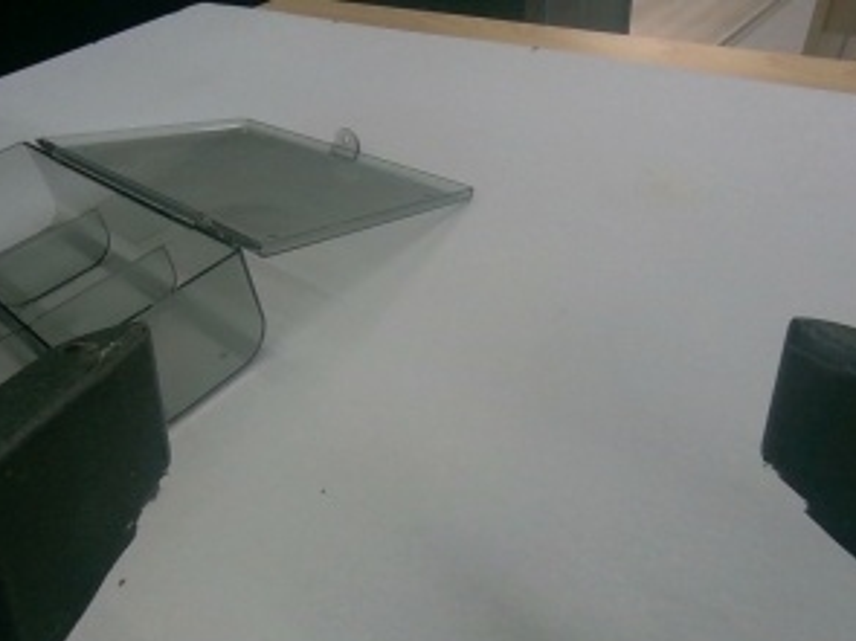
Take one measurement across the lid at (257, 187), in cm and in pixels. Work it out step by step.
Physical size ≈ 16.5 cm
Edges: (74, 166), (440, 208)
Apparent size = √((440 - 74)² + (208 - 166)²) = 368 px
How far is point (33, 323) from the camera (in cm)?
26.6
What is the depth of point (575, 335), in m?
0.226
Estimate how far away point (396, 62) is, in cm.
44.6
